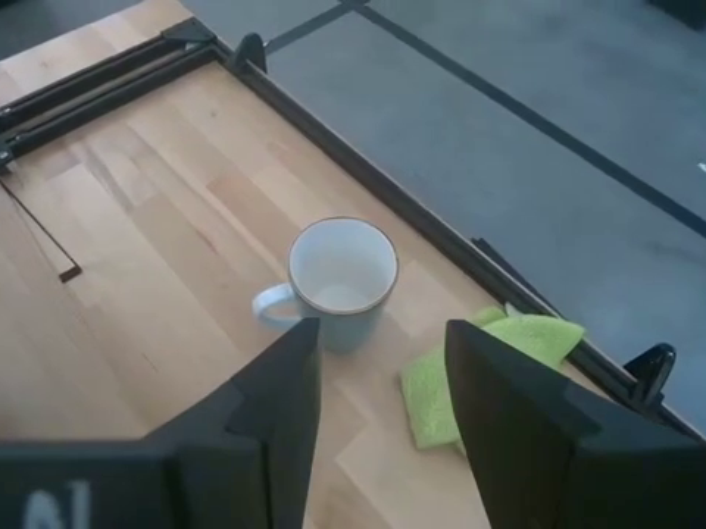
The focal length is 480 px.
**Which half of the picture (right or left) would you mask so that the part of the lime-green cloth at x=543, y=337 disappears?**
right

**If I poke the lime-green cloth at x=543, y=337 on its left side, will it slide toward the centre of the photo?**
no

